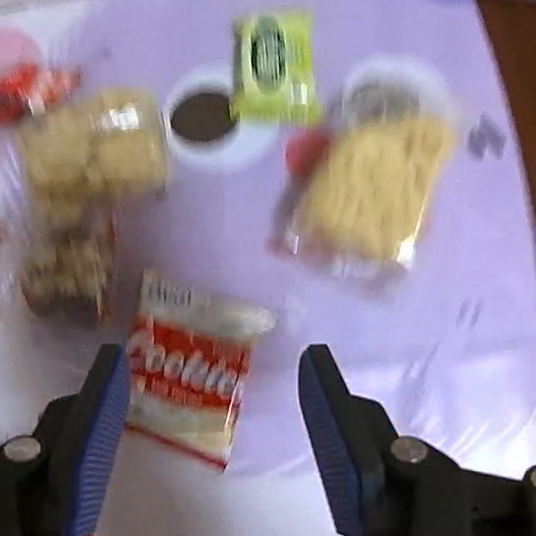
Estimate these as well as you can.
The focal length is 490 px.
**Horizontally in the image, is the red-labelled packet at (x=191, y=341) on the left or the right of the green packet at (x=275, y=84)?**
left

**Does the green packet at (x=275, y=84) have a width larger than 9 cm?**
no

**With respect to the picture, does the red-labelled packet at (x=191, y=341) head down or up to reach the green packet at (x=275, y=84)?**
up

